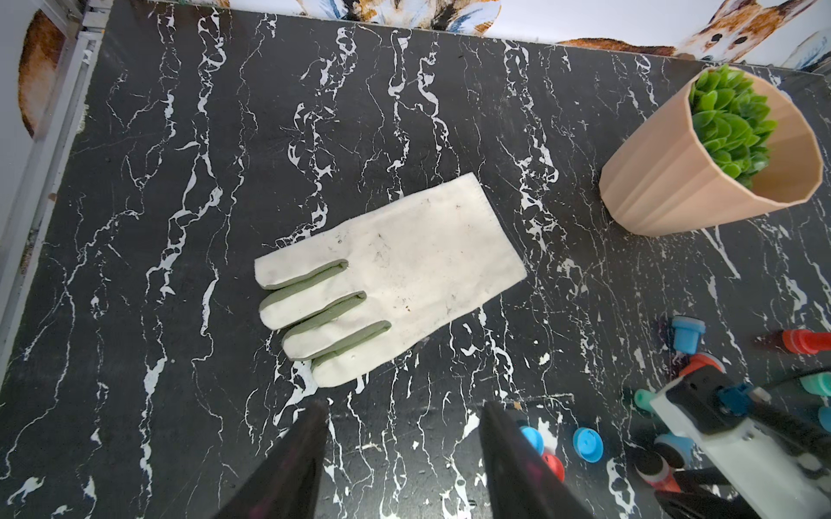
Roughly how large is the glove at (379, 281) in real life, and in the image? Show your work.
Real size ≈ 23.4 cm
Edges: (294, 324), (498, 222)
Size in the image = √((498 - 294)² + (324 - 222)²) = 228 px
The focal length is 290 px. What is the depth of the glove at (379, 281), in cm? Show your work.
Distance from the camera = focal length · real size / size in the image = 290 · 23.4 / 228 = 29.8 cm
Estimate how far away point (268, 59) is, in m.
0.351
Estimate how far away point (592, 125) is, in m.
0.399
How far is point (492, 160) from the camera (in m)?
0.358
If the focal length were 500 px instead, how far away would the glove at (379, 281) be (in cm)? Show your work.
Distance from the camera = focal length · real size / size in the image = 500 · 23.4 / 228 = 51.3 cm
